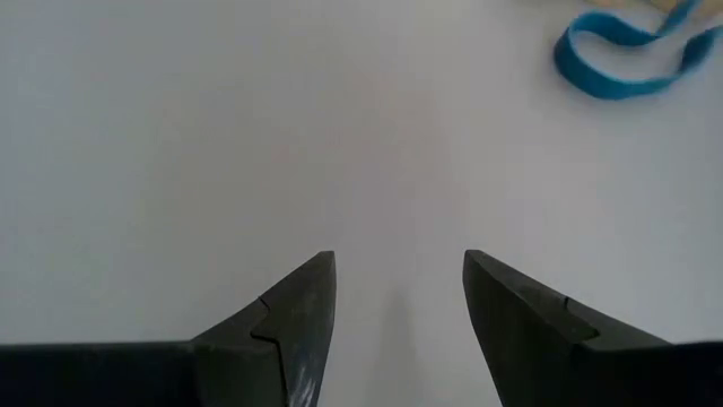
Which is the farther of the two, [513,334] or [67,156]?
[67,156]

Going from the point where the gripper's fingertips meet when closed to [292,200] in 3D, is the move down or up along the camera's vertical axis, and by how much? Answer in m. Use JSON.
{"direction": "up", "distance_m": 0.021}

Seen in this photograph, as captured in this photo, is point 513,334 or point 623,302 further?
point 623,302

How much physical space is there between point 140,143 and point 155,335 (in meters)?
0.089

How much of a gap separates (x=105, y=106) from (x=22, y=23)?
72 millimetres

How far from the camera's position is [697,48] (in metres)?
0.210

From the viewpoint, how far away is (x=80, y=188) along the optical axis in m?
0.163

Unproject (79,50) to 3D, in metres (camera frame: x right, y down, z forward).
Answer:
(-0.148, -0.080, 0.188)

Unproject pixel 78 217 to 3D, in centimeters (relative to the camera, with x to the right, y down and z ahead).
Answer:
(-12.5, 0.5, 15.9)

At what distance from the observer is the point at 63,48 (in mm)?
188

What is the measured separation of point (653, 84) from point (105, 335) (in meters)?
0.287

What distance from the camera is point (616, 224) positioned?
17.3cm

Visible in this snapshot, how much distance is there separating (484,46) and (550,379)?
0.187 metres

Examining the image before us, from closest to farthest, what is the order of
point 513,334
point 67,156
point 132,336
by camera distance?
point 513,334, point 132,336, point 67,156

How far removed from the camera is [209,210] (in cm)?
16.4

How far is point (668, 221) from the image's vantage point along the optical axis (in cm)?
17.6

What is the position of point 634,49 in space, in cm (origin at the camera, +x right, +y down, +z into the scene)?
(15.6, -9.1, 21.2)

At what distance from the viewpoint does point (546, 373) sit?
6.6 cm

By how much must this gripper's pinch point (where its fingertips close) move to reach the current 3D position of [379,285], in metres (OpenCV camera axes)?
(-0.005, 0.015, 0.048)

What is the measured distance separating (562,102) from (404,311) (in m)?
0.139

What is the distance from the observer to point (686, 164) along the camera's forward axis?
0.187 metres

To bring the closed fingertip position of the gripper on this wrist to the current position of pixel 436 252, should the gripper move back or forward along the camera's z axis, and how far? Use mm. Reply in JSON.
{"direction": "forward", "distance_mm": 54}

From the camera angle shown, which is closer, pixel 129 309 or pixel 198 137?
pixel 129 309

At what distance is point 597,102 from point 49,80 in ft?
0.927

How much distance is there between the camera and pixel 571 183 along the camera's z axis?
17.9cm

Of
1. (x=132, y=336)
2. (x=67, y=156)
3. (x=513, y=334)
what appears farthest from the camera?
(x=67, y=156)

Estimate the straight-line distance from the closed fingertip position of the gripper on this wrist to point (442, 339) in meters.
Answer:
0.059
